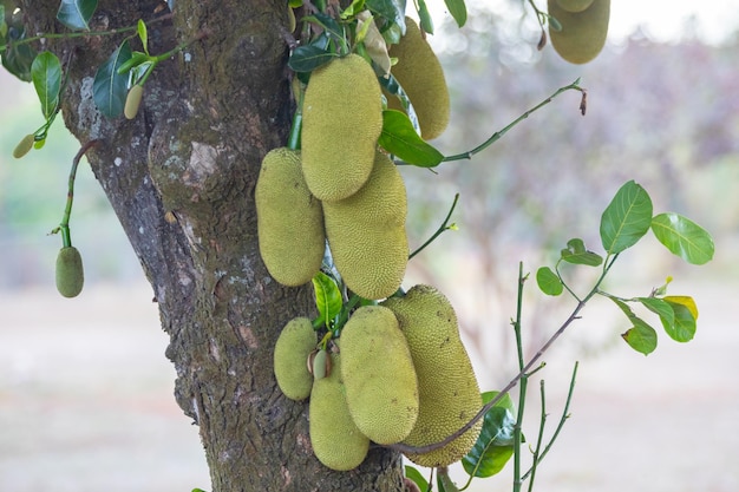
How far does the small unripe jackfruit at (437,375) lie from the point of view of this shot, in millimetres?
The depth is 1916 mm.
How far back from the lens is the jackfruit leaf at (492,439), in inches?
Depth: 87.1 in.
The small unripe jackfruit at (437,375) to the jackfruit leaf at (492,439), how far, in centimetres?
Around 34.3 cm, point to point.
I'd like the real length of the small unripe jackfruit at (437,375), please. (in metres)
0.257 m or so.
